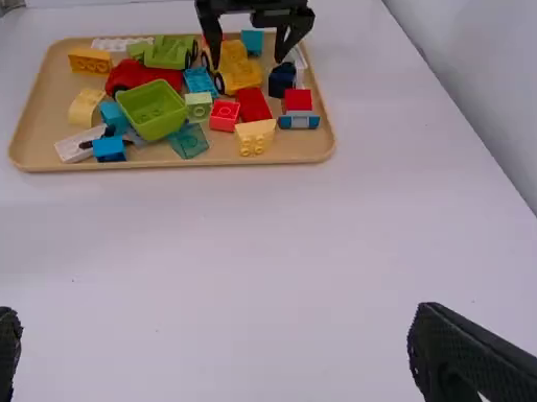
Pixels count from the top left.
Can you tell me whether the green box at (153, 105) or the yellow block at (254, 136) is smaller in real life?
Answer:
yellow block
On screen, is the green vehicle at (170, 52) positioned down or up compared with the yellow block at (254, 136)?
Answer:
up
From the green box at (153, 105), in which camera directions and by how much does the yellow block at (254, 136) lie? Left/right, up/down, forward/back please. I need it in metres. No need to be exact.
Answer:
0.12 to the right, 0.04 down, 0.04 back
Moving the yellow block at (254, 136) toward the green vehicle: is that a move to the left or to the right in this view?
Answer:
left
